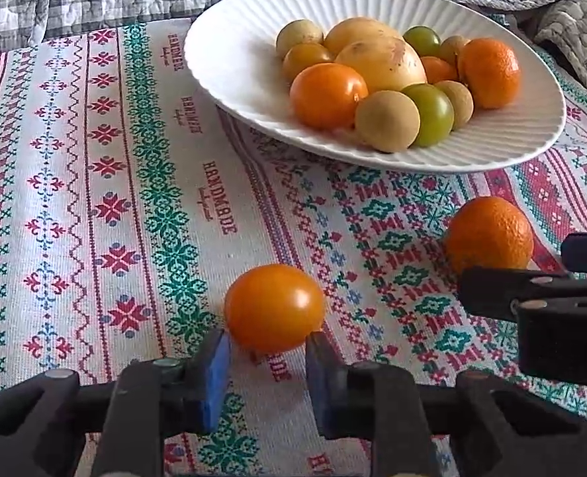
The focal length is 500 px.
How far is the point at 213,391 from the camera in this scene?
0.108m

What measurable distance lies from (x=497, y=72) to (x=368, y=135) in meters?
0.093

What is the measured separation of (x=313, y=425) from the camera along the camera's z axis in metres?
0.158

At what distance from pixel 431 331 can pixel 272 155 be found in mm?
117

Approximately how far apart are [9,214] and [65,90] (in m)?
0.107

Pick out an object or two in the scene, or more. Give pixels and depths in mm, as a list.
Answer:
- mandarin (490,233): 184 mm
- cloth (17,206): 201 mm
- small smooth orange tomato (275,308): 152 mm

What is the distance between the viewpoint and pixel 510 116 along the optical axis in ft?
0.803

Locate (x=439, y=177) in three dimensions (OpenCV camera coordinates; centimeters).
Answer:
(7.2, -3.0, 23.5)

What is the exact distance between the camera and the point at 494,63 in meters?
0.231

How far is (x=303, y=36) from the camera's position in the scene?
261 millimetres

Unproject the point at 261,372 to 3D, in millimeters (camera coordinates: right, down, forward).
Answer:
(-11, 47, 169)

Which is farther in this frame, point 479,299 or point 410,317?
point 410,317

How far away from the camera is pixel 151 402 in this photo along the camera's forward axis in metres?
0.085

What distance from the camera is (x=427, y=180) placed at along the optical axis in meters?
0.234

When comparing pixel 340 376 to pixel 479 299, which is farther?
pixel 479 299

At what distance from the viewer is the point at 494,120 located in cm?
24.7

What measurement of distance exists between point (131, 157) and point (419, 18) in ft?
0.712

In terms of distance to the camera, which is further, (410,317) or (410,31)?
(410,31)
